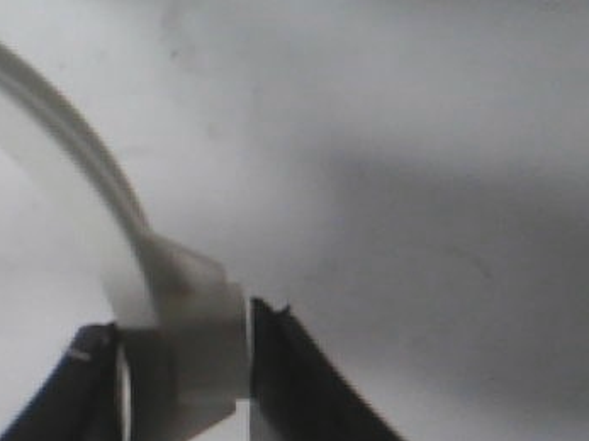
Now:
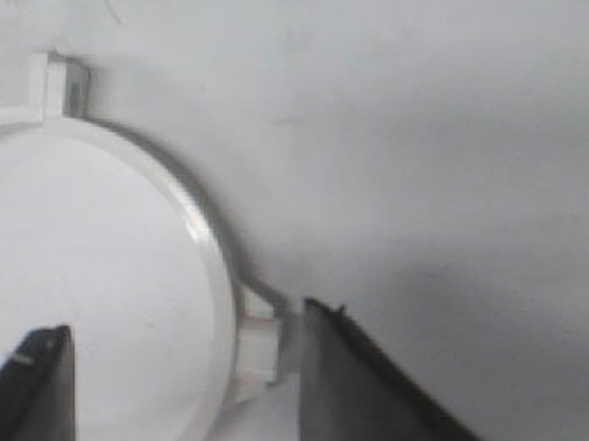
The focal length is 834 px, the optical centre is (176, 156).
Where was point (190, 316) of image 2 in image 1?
[116, 46]
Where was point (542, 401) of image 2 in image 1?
[533, 160]
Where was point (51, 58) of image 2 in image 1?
out of view
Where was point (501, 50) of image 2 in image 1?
out of view
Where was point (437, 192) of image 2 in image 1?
out of view
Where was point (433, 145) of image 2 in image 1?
out of view
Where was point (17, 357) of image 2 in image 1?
on the gripper
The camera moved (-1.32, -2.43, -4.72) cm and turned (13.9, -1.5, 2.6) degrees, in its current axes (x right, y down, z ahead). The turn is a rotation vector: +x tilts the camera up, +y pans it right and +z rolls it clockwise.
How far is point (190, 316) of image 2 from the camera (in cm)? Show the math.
Match in image 1: (116, 46)
Lens distortion: small
Corrected for the turn = (116, 46) rotated by (-13.9, 1.5, -2.6) degrees = (138, 252)
Parallax in y = 252 - 316 = -64 px
Pixels from centre = 252 - 156 = 96 px
Depth = (focal length × move down - pixels from centre × move ahead) / parallax = (834 × (-2.43) - 96 × (-4.72)) / (-64) = (-2026.62 - (-453.12)) / (-64) = -1573.5 / (-64) = 24.6 cm
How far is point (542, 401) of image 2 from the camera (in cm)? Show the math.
Match in image 1: (533, 160)
Lens distortion: small
Corrected for the turn = (533, 160) rotated by (-13.9, 1.5, -2.6) degrees = (575, 350)
Parallax in y = 350 - 401 = -51 px
Pixels from centre = 350 - 156 = 194 px
Depth = (focal length × move down - pixels from centre × move ahead) / parallax = (834 × (-2.43) - 194 × (-4.72)) / (-51) = (-2026.62 - (-915.68)) / (-51) = -1110.94 / (-51) = 21.8 cm
